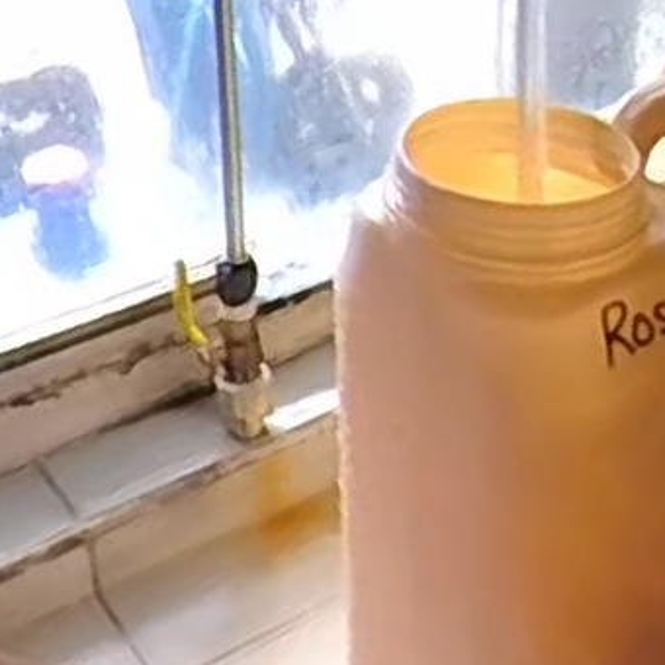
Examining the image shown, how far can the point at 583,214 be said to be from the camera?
569 millimetres

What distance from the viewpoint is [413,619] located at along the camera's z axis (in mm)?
709

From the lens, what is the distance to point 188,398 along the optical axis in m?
1.03

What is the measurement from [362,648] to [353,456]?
13.1 cm

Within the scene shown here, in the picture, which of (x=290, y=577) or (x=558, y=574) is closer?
(x=558, y=574)

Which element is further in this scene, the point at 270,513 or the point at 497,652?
the point at 270,513

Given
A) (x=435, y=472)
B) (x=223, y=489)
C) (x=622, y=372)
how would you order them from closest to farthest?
(x=622, y=372), (x=435, y=472), (x=223, y=489)

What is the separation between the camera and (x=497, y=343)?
1.902 ft

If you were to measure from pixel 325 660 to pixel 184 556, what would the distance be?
0.13m

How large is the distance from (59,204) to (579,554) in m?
0.78

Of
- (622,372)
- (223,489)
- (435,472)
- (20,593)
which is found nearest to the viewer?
(622,372)

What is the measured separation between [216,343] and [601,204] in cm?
43.2

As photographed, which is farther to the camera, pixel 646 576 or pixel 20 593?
pixel 20 593

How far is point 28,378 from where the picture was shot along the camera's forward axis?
3.175 ft

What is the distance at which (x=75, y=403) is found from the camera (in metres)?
0.98

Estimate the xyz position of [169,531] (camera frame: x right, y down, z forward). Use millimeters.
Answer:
(-117, 142, 994)

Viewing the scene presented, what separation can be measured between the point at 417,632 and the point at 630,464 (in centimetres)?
16.4

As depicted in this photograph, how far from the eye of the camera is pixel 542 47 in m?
1.18

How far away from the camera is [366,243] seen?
630 millimetres

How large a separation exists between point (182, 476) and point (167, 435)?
1.64 inches

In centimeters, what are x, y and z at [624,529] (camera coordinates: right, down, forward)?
(13.8, 9.2, 63.6)

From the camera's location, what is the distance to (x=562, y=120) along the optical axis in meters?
0.64

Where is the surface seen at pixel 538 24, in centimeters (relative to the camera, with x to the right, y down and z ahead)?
(18.0, -26.9, 115.7)
